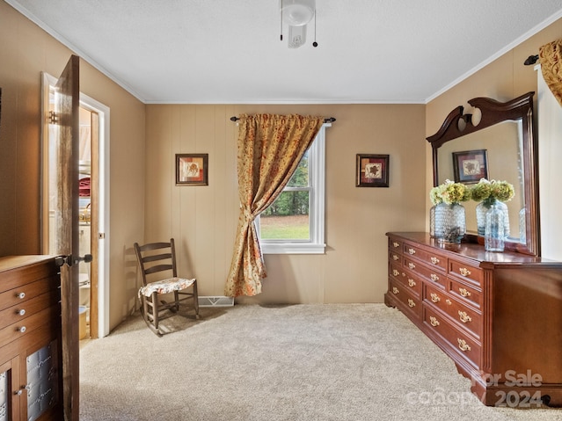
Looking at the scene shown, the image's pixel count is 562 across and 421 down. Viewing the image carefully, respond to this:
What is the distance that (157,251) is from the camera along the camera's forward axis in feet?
11.1

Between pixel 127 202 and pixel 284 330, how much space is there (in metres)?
2.14

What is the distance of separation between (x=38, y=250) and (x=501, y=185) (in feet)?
11.0

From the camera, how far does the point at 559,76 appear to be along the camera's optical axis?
171cm

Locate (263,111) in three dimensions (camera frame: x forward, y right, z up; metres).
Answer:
(3.36, -0.21, 1.21)

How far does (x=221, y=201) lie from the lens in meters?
3.38

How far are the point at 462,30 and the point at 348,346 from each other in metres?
2.63

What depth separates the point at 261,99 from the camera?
10.8ft

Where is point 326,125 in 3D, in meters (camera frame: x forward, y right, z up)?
(3.32, 0.55, 1.02)

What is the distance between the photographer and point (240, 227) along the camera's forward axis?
3261 millimetres

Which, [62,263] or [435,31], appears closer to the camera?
[62,263]

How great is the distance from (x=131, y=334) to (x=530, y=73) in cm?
400

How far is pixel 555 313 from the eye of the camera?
5.73ft

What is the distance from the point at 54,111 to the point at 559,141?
344 centimetres

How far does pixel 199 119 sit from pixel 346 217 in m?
2.15

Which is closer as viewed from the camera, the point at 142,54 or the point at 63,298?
the point at 63,298

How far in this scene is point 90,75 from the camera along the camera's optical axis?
244 centimetres

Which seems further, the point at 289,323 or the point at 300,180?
the point at 300,180

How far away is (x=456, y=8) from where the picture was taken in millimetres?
1766

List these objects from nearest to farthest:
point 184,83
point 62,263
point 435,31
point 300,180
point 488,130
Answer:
point 62,263, point 435,31, point 488,130, point 184,83, point 300,180

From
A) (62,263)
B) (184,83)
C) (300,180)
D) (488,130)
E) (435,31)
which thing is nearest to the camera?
(62,263)

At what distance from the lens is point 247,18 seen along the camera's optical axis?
1853 mm

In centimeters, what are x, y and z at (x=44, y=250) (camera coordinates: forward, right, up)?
(191, -163, -27)
